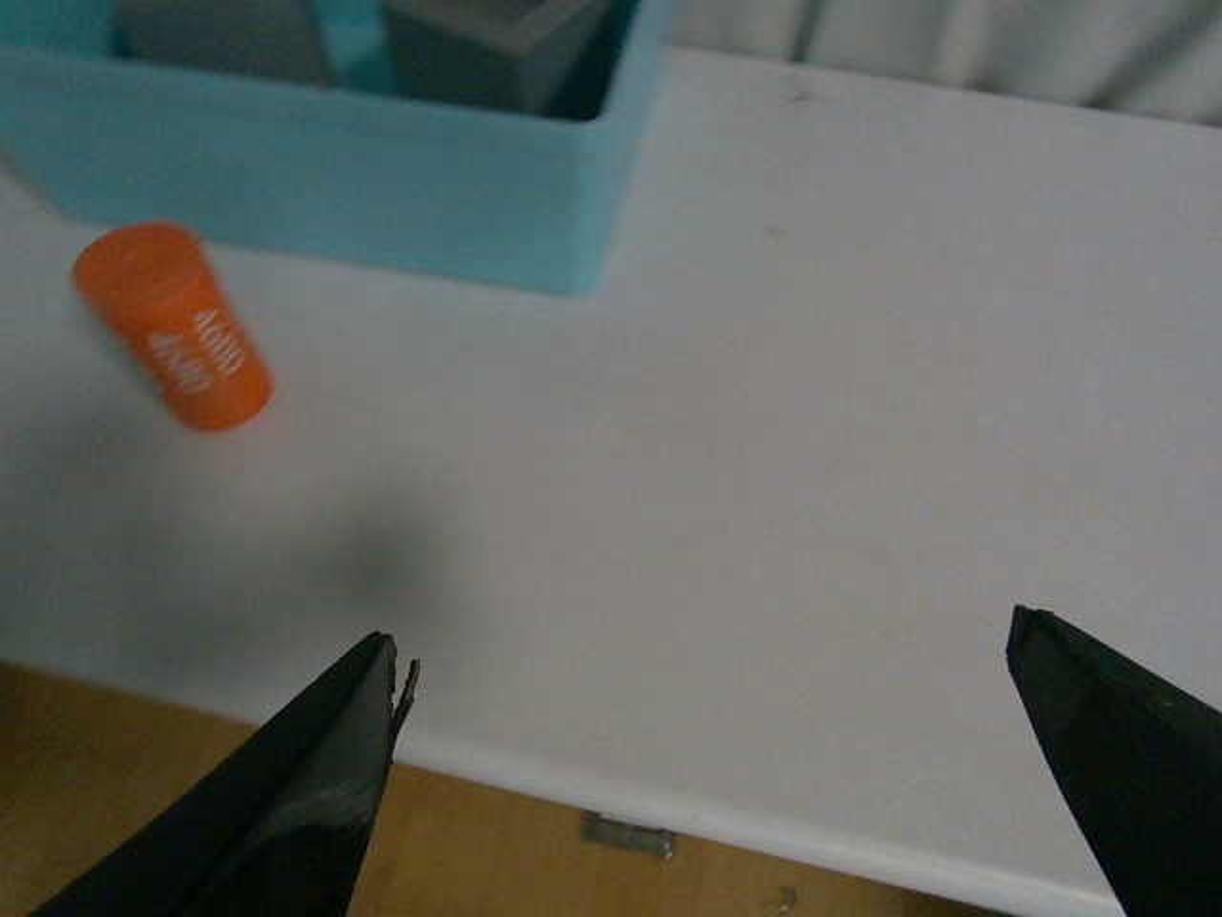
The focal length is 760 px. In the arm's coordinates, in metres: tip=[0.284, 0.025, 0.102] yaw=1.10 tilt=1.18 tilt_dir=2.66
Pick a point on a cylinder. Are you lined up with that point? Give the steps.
Cylinder: at (176, 327)
Where the gripper would land, going straight down: (624, 882)
Error right in the image ~ -0.172 m
Error up in the image ~ 0.172 m
Image right, in the arm's axes = (cos(yaw), sin(yaw)) = (cos(1.10), sin(1.10)) = (0.454, 0.891)
Image up, in the arm's axes = (-sin(yaw), cos(yaw)) = (-0.891, 0.454)
Move = error right * image right + error up * image up = -0.172 * (0.454, 0.891) + 0.172 * (-0.891, 0.454) = (-0.231, -0.075) m
Goal = tip + move = (0.284, 0.025) + (-0.231, -0.075) = (0.053, -0.050) m
Length of the move = sqrt((-0.231)**2 + (-0.075)**2) = 0.243 m
Lined up (within 0.02 m)? 0.243 >= 0.02, so no
